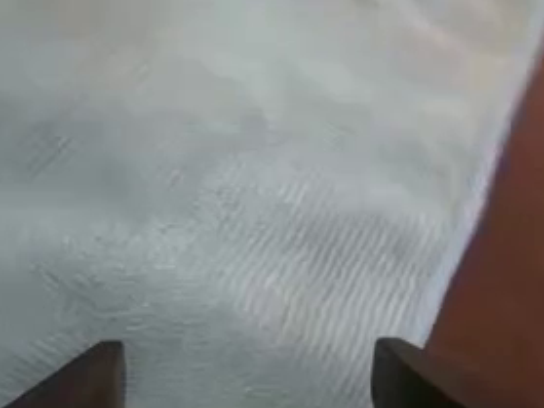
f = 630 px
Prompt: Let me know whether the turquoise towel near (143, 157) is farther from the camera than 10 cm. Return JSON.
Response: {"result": true}

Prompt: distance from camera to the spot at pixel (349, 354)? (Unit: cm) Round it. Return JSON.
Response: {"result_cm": 13}

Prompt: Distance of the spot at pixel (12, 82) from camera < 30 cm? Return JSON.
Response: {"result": true}

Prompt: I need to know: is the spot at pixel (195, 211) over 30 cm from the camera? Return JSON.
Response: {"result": false}

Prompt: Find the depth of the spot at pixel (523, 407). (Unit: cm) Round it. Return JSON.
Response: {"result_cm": 8}

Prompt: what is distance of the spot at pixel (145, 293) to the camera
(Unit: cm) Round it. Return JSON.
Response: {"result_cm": 12}

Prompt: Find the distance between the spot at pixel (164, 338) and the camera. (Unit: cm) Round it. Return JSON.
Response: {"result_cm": 12}

